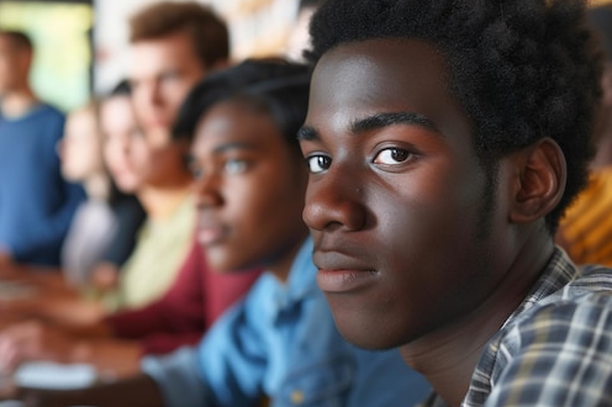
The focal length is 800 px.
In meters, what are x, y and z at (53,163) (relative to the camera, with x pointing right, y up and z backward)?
(-1.13, 0.18, -3.58)

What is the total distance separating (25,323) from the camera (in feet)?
6.72

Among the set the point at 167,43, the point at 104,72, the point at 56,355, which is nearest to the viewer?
the point at 56,355

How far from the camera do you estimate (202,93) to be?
139 centimetres

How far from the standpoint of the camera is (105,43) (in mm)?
5196

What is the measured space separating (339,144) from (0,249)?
3013 millimetres

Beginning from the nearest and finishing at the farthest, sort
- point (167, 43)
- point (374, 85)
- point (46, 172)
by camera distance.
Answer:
1. point (374, 85)
2. point (167, 43)
3. point (46, 172)

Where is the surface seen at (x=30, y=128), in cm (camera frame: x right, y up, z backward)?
(-127, 34, -367)

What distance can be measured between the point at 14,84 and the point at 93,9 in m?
0.56

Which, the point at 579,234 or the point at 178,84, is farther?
the point at 178,84

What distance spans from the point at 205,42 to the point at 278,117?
3.17 feet

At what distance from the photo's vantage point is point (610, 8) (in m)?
1.78

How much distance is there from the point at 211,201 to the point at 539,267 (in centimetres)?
70

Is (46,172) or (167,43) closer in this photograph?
(167,43)

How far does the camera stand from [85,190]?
3535mm

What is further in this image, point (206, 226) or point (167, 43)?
point (167, 43)

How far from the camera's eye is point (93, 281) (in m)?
2.71

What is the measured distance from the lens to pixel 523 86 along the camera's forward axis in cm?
64

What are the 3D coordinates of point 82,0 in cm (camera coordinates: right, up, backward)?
(-111, 101, -397)

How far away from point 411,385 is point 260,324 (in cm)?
45

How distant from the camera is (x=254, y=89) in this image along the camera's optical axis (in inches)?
51.8

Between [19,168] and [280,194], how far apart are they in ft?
8.60

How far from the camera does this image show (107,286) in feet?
8.59
